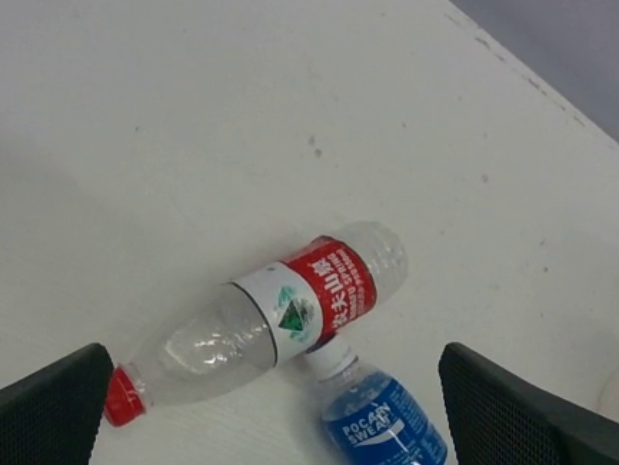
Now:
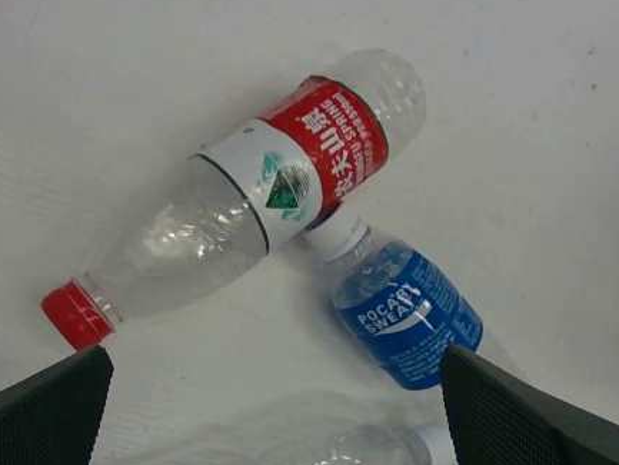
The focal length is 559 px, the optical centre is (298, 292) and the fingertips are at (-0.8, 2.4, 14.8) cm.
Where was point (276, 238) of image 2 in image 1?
[283, 353]
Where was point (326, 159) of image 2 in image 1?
[328, 297]
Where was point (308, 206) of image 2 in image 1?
[310, 331]
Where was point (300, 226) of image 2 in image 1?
[303, 347]
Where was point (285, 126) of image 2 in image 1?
[299, 269]
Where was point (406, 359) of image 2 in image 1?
out of view
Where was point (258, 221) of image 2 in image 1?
[271, 337]
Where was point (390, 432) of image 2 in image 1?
out of view
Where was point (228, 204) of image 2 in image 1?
[250, 321]
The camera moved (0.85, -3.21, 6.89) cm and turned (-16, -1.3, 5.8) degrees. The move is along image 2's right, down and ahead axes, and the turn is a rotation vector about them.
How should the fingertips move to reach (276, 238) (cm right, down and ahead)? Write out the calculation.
In image 1: (283, 353)
Lens distortion: small
Corrected for the turn = (283, 353) rotated by (16, 1.3, -5.8) degrees = (294, 197)
Parallax in y = 197 - 238 = -41 px
Pixels from centre = 197 - 292 = -95 px
Depth = (focal length * move down - pixels from centre * move ahead) / parallax = (559 * (-3.21) - (-95) * 6.89) / (-41) = (-1794.39 - (-654.55)) / (-41) = -1139.84 / (-41) = 27.8 cm
Right of the camera = (x - centre x) * depth / focal length = (276 - 298) * 27.8 / 559 = -1.1 cm
Down from the camera = (y - centre y) * depth / focal length = (238 - 292) * 27.8 / 559 = -2.7 cm
Offset = (right, down, depth) - fingertips = (-1.1, -2.7, 27.8) - (-0.8, 2.4, 14.8) = (-0.3, -5.1, 13.0) cm
Would closing now pinch that exact spot? no
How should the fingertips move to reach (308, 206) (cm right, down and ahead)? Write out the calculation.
In image 1: (310, 331)
Lens distortion: small
Corrected for the turn = (310, 331) rotated by (16, 1.3, -5.8) degrees = (319, 171)
Parallax in y = 171 - 206 = -35 px
Pixels from centre = 171 - 292 = -121 px
Depth = (focal length * move down - pixels from centre * move ahead) / parallax = (559 * (-3.21) - (-121) * 6.89) / (-35) = (-1794.39 - (-833.69)) / (-35) = -960.7 / (-35) = 27.4 cm
Right of the camera = (x - centre x) * depth / focal length = (308 - 298) * 27.4 / 559 = 0.5 cm
Down from the camera = (y - centre y) * depth / focal length = (206 - 292) * 27.4 / 559 = -4.2 cm
Offset = (right, down, depth) - fingertips = (0.5, -4.2, 27.4) - (-0.8, 2.4, 14.8) = (1.3, -6.6, 12.6) cm
Would closing now pinch that exact spot? no
